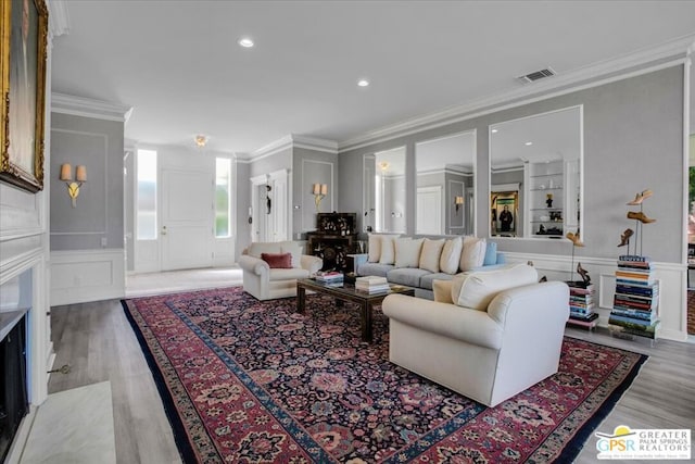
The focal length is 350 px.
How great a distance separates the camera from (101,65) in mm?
3896

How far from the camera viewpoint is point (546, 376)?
2535mm

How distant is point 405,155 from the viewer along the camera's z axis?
20.4ft

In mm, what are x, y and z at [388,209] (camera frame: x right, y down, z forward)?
(782, -438, 6738)

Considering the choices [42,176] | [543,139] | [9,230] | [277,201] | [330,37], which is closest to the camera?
[9,230]

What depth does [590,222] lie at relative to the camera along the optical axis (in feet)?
13.0

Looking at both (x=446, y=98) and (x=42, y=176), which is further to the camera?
(x=446, y=98)

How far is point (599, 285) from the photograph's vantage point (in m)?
3.88

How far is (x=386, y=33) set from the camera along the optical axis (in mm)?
3252

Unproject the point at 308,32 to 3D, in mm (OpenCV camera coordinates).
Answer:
(-355, -1838, 3227)

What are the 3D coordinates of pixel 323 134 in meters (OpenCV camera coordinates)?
(-0.48, -1.93, 6.92)

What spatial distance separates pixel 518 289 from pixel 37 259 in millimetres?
2867

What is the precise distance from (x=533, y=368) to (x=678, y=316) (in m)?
2.24

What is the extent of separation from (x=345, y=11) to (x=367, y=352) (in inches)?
113

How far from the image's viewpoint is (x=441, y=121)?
555cm

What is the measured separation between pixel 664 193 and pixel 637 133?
0.68 metres

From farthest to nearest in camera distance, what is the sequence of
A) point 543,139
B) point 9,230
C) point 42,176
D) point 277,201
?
point 277,201 > point 543,139 > point 42,176 > point 9,230

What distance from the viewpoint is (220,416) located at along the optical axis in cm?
204

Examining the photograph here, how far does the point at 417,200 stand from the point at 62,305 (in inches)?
215

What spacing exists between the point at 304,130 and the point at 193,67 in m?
2.87

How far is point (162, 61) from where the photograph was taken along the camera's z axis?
12.4 feet

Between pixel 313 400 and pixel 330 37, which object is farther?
pixel 330 37

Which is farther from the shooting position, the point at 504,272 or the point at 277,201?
the point at 277,201
